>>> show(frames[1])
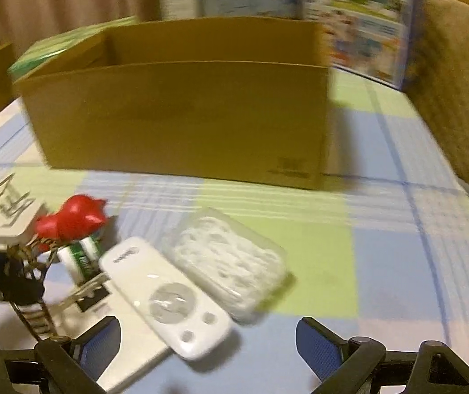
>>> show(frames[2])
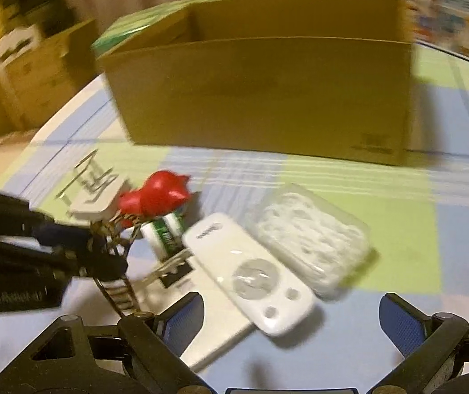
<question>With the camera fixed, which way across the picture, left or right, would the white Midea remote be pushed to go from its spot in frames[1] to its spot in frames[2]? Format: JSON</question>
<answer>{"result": "right"}</answer>
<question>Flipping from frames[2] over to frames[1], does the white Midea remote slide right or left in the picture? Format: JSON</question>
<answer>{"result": "left"}</answer>
